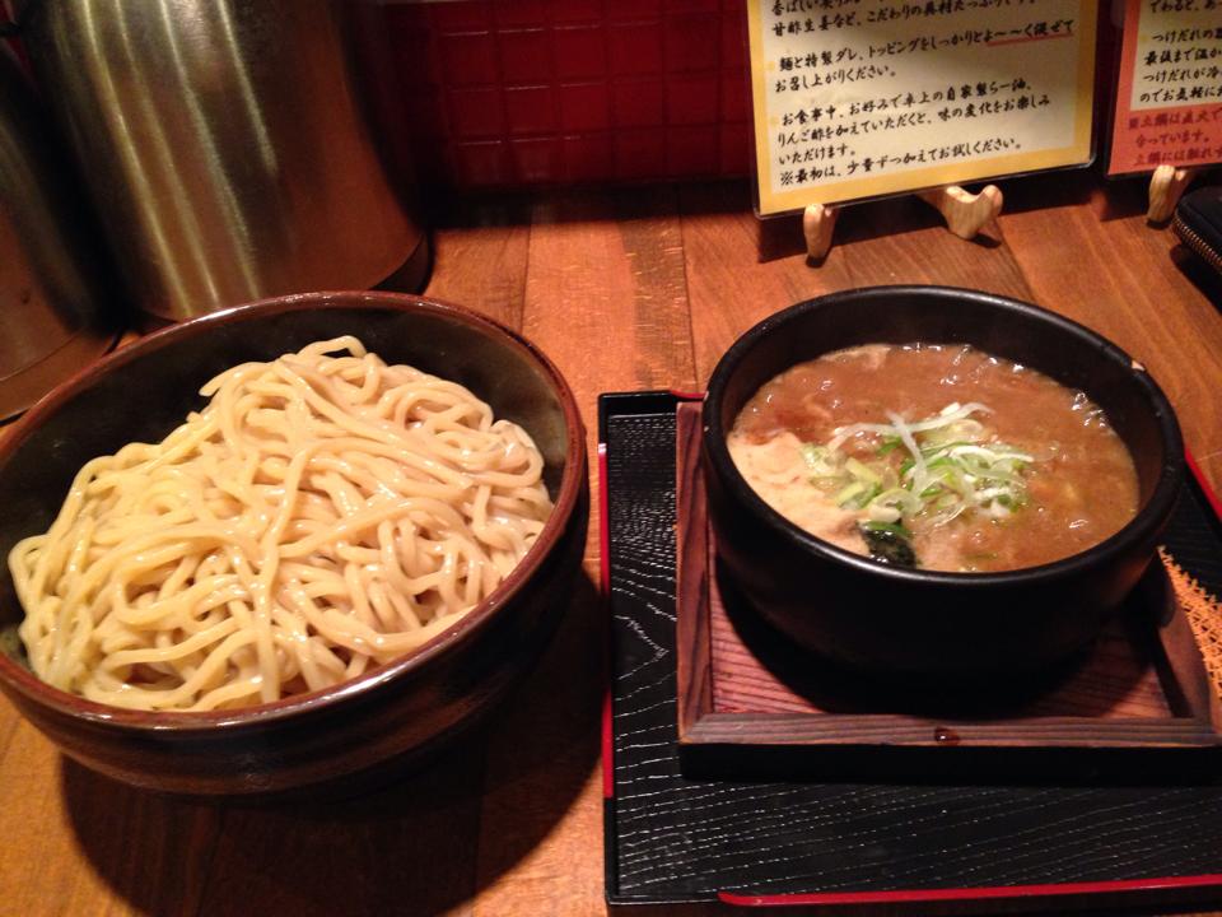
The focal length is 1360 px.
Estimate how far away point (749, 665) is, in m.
0.45
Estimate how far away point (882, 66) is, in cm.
64.2
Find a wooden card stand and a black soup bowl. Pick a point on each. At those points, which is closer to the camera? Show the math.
Wooden card stand: pixel (942, 200), depth ~ 69.6 cm
Black soup bowl: pixel (936, 600), depth ~ 38.8 cm
Compare the depths: 38.8 < 69.6
Answer: black soup bowl
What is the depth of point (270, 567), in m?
0.42
